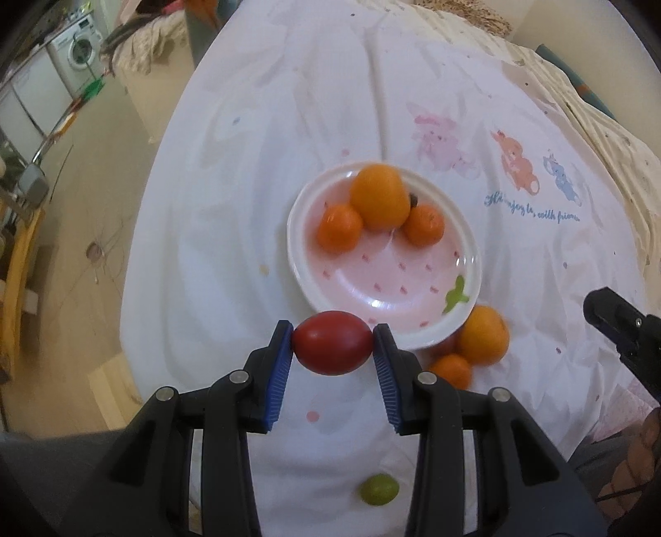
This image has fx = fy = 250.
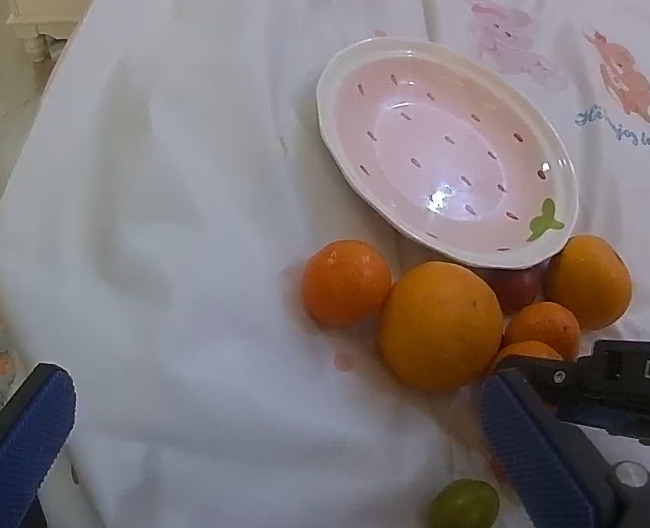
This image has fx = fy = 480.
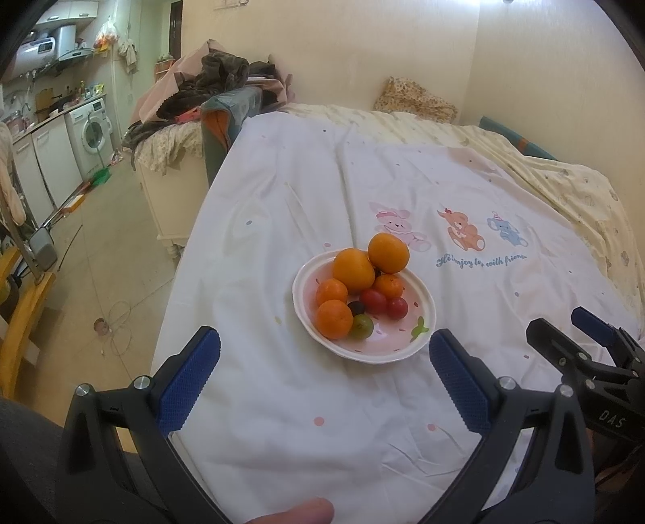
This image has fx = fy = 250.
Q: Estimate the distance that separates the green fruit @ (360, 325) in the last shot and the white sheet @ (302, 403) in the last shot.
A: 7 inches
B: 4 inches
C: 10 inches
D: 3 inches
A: B
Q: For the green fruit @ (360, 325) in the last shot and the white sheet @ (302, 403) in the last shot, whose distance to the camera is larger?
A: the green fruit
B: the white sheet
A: A
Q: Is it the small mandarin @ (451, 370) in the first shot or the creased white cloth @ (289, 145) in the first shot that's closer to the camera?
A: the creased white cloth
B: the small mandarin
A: B
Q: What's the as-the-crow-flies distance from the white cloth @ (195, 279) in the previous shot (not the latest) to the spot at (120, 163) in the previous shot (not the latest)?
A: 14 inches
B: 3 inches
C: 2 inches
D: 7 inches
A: B
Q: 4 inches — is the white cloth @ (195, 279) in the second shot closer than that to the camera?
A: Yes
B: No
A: B
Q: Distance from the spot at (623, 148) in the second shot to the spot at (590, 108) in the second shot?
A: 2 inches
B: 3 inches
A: A
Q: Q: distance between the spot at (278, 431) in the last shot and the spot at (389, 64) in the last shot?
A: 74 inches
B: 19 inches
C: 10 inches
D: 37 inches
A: A
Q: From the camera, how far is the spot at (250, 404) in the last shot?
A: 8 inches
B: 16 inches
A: A
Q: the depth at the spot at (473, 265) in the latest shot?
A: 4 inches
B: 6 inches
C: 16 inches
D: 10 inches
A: C
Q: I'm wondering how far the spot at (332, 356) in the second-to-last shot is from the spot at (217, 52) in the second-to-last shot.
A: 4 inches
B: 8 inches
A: B
